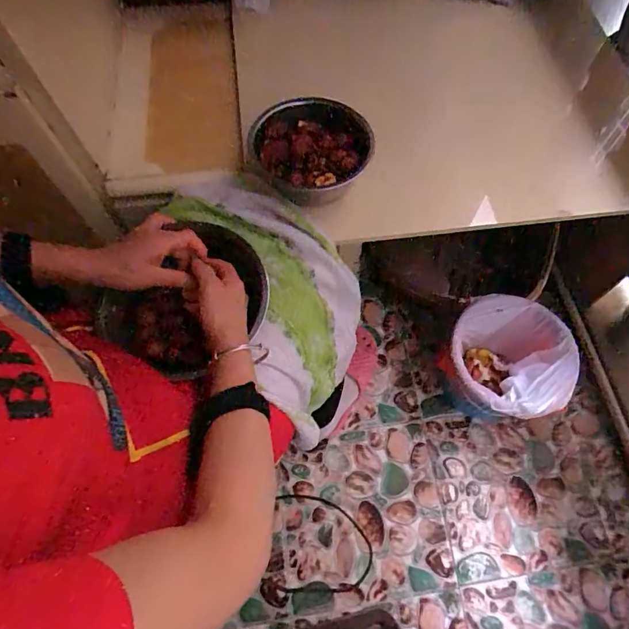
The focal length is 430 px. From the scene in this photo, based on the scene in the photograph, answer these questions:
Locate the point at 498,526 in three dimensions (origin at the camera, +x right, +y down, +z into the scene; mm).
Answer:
(349, 400, 786)

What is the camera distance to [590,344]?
896 millimetres

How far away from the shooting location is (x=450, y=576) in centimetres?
75.7

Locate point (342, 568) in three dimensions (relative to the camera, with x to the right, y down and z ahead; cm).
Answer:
(5.3, 46.1, 77.9)

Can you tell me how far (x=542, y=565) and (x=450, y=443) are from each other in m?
0.26

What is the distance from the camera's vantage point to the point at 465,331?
766mm

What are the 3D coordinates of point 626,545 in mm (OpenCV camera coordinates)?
(592, 438, 770)

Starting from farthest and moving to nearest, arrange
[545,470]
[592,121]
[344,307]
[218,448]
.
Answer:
1. [592,121]
2. [545,470]
3. [344,307]
4. [218,448]

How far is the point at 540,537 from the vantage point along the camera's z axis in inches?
30.54

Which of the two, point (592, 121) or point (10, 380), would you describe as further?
point (592, 121)

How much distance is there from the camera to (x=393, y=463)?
0.85 meters

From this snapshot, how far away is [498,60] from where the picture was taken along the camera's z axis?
1081 millimetres

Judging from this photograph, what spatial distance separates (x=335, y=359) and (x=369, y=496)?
331mm

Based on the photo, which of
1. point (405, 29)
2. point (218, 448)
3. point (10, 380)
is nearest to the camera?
point (10, 380)

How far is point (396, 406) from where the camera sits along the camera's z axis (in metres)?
0.90

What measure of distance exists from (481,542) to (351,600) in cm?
25.7

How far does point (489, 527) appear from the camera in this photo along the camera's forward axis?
0.79m

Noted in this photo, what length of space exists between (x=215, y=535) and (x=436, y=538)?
0.62 m

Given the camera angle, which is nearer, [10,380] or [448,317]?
[10,380]

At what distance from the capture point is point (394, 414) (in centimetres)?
89.0

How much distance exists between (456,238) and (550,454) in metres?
0.49

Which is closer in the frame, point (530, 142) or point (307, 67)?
point (307, 67)

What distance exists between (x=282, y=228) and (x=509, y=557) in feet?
2.34
